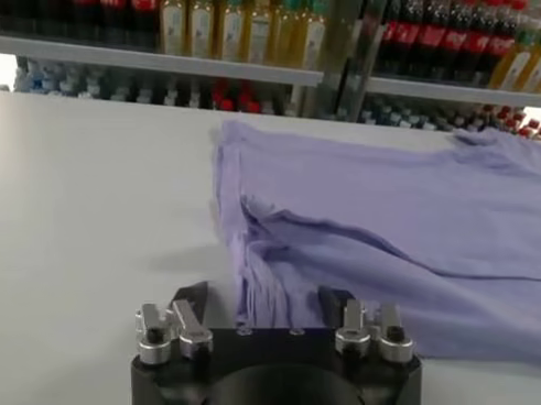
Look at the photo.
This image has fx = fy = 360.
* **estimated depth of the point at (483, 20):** 102.9 centimeters
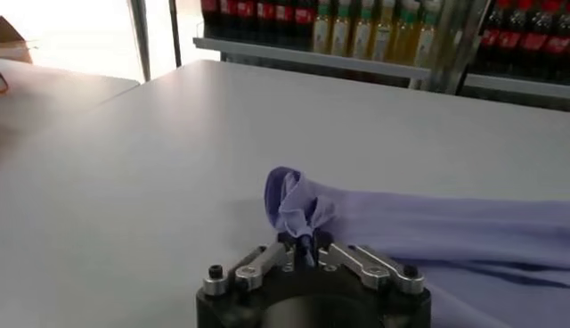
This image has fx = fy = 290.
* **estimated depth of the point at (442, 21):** 97.2 centimeters
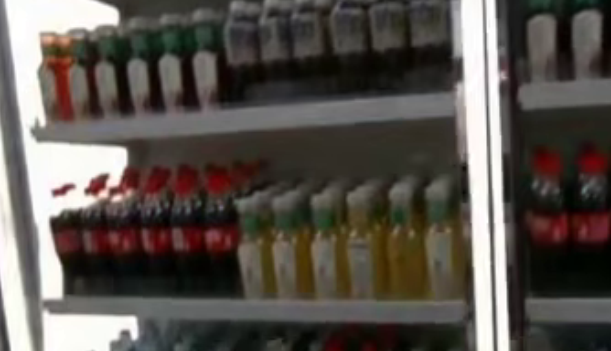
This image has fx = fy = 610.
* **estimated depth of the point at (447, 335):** 121.9 centimeters
